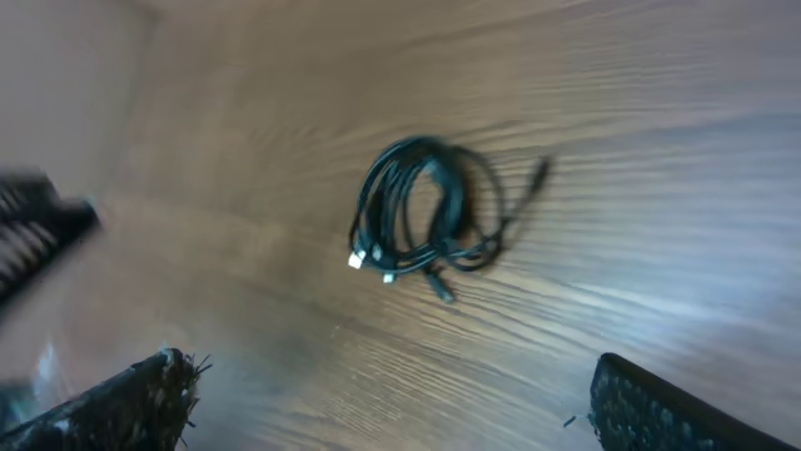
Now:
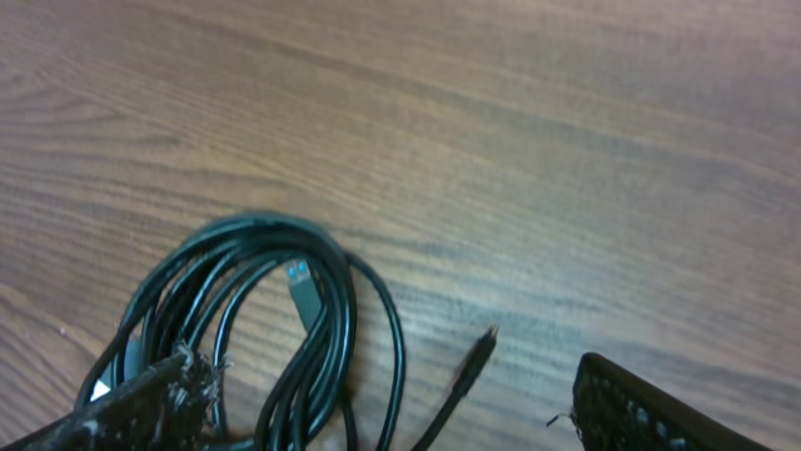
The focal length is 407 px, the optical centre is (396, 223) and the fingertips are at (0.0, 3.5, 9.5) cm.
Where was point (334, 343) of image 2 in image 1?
[455, 192]
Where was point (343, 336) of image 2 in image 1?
[459, 187]
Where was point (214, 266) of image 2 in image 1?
[388, 174]
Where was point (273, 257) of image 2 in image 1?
[417, 162]
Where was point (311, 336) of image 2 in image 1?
[441, 192]
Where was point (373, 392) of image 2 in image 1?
[486, 214]
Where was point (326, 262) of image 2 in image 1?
[442, 154]
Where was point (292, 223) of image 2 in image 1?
[419, 139]
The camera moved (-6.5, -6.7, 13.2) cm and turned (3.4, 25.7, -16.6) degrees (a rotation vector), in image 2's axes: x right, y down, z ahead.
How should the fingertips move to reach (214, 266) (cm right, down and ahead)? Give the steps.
In image 1: (388, 174)
Lens distortion: small
Without the rotation = (388, 174) rotated by (-3.4, -25.7, 16.6) degrees = (207, 166)
Shift in y = 166 - 266 = -100 px
Pixels from centre = 166 - 223 = -57 px
Depth = (focal length * move down - pixels from centre * move ahead) / shift = (407 * (-6.7) - (-57) * 13.2) / (-100) = (-2726.9 - (-752.4)) / (-100) = -1974.5 / (-100) = 19.7 cm
Right of the camera = (x - centre x) * depth / focal length = (214 - 396) * 19.7 / 407 = -8.8 cm
Down from the camera = (y - centre y) * depth / focal length = (266 - 223) * 19.7 / 407 = 2.1 cm
Offset = (right, down, depth) - fingertips = (-8.8, 2.1, 19.7) - (0.0, 3.5, 9.5) = (-8.8, -1.4, 10.2) cm
Would closing now pinch that exact spot? no
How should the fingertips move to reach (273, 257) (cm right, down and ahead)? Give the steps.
In image 1: (417, 162)
Lens distortion: small
Without the rotation = (417, 162) rotated by (-3.4, -25.7, 16.6) degrees = (244, 164)
Shift in y = 164 - 257 = -93 px
Pixels from centre = 164 - 223 = -59 px
Depth = (focal length * move down - pixels from centre * move ahead) / shift = (407 * (-6.7) - (-59) * 13.2) / (-93) = (-2726.9 - (-778.8)) / (-93) = -1948.1 / (-93) = 20.9 cm
Right of the camera = (x - centre x) * depth / focal length = (273 - 396) * 20.9 / 407 = -6.3 cm
Down from the camera = (y - centre y) * depth / focal length = (257 - 223) * 20.9 / 407 = 1.7 cm
Offset = (right, down, depth) - fingertips = (-6.3, 1.7, 20.9) - (0.0, 3.5, 9.5) = (-6.3, -1.8, 11.4) cm
Would closing now pinch that exact spot? no
